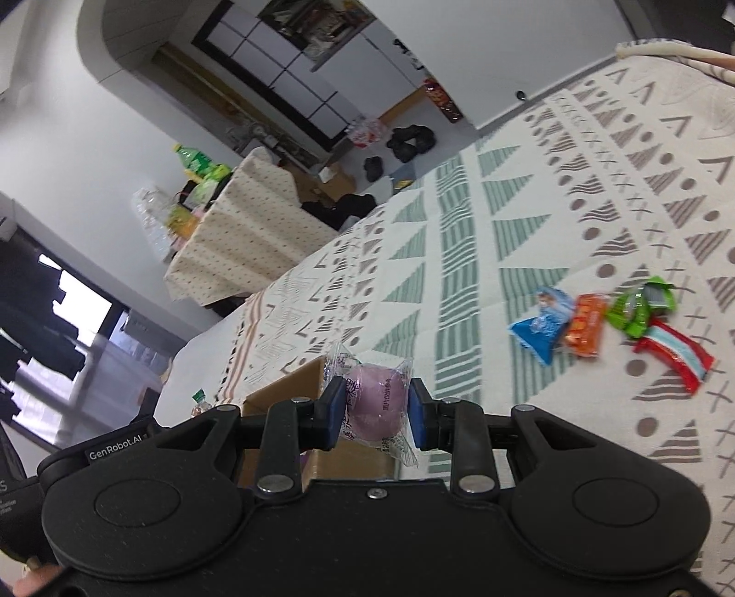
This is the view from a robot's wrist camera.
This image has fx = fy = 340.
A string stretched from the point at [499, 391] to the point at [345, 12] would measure 306.6 centimeters.
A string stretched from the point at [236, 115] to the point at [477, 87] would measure 256.1 centimeters.
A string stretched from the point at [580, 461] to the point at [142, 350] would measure 312.8 centimeters.
